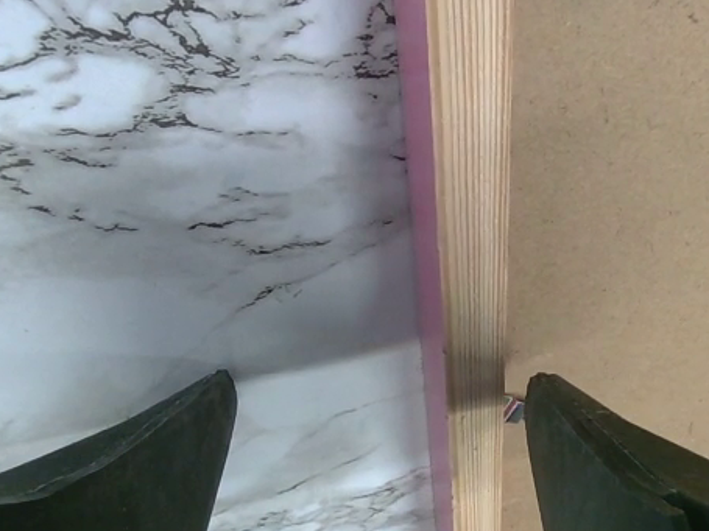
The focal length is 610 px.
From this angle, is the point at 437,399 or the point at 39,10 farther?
the point at 437,399

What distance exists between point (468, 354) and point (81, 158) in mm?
89

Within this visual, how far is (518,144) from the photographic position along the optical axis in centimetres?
13.4

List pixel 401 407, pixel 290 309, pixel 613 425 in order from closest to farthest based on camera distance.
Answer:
1. pixel 613 425
2. pixel 290 309
3. pixel 401 407

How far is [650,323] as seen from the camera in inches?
6.66

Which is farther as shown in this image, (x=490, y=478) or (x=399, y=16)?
(x=490, y=478)

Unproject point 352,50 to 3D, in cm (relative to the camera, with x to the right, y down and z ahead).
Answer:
(0.0, -4.1, 11.9)

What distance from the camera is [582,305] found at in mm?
161

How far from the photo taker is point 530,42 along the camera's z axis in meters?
0.124

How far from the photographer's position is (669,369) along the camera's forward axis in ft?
0.591

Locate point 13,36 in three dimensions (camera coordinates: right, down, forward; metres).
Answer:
(-0.056, -0.037, 0.107)

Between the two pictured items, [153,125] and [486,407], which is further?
[486,407]

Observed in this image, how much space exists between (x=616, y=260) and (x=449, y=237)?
0.059 m

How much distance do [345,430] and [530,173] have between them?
8.6cm

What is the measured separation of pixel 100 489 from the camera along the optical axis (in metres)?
0.084

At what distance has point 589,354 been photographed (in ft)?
0.556

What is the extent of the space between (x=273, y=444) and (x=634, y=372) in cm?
11.0

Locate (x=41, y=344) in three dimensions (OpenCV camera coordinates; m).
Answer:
(-0.068, 0.017, 0.137)

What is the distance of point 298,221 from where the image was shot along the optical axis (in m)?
0.135

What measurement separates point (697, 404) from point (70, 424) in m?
0.187

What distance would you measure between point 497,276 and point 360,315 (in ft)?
0.122

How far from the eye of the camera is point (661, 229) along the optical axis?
0.507 feet

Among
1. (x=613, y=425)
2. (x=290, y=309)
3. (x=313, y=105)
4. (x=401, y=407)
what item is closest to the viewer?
(x=613, y=425)
